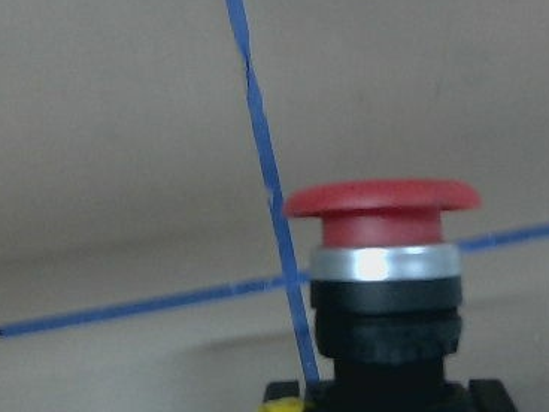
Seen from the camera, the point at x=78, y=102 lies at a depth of 44 cm.
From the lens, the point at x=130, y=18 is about 42 cm away.
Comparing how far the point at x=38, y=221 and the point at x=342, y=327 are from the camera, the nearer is the point at x=342, y=327.
